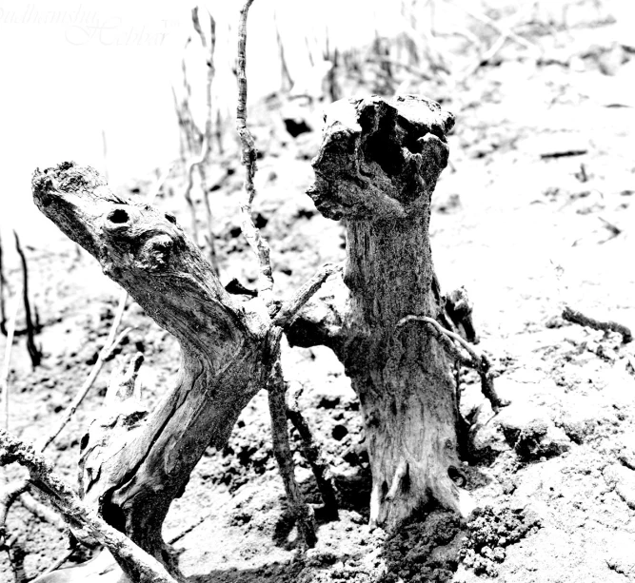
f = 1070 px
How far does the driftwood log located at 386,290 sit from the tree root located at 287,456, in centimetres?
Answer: They're about 20 centimetres apart.
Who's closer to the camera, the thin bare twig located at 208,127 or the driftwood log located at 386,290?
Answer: The driftwood log is in front.
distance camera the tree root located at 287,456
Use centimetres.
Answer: About 108 centimetres from the camera.
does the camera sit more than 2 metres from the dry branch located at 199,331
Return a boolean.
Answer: false
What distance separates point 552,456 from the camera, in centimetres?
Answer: 110 centimetres from the camera.
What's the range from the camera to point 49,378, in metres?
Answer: Roughly 1.54 metres.
